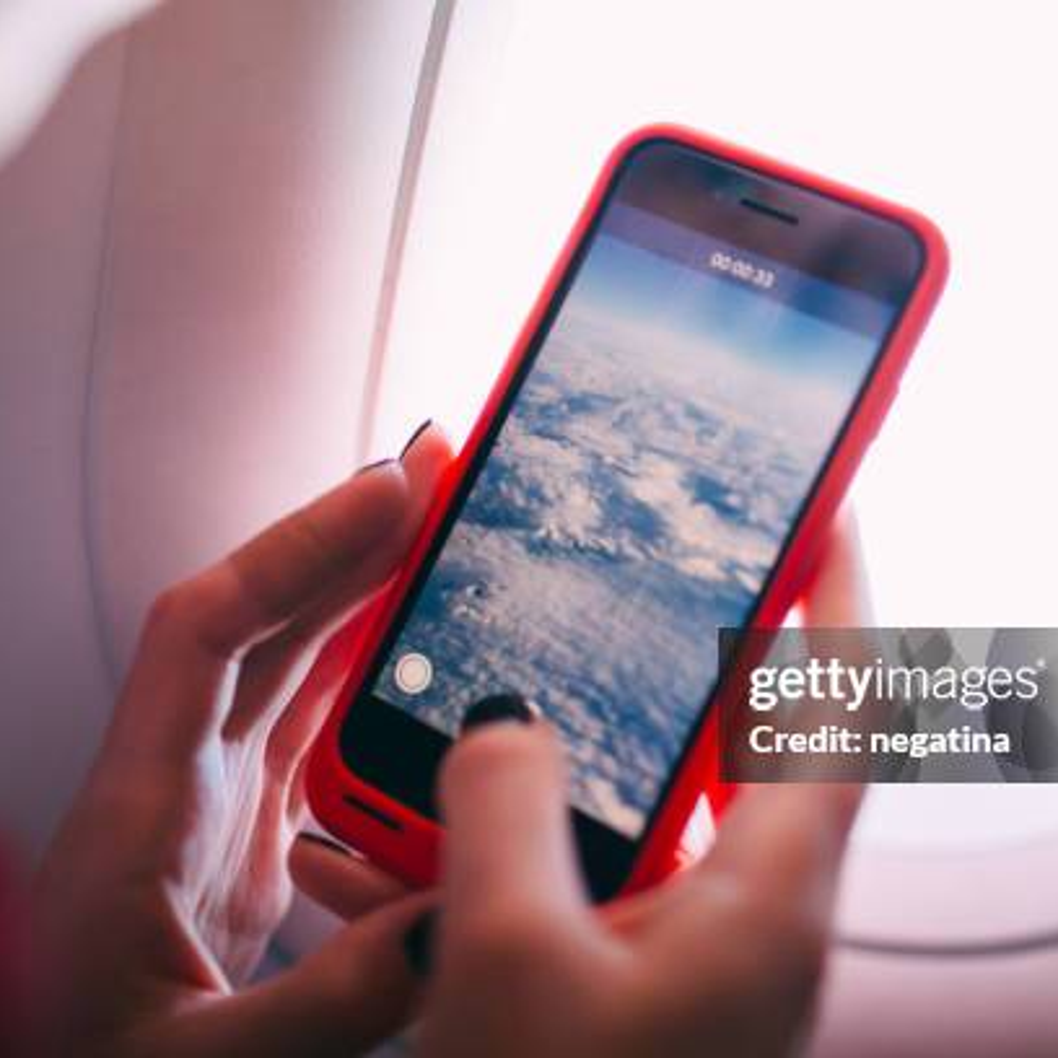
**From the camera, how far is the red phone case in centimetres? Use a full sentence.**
The camera depth at the red phone case is 23.2 cm.

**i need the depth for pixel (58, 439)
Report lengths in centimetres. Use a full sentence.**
Measured from the camera, pixel (58, 439) is 26.4 cm away.

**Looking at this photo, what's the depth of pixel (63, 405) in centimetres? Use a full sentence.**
The camera depth at pixel (63, 405) is 26.3 cm.

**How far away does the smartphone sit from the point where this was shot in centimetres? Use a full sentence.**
Relative to the camera, the smartphone sits at a depth of 24.1 cm.

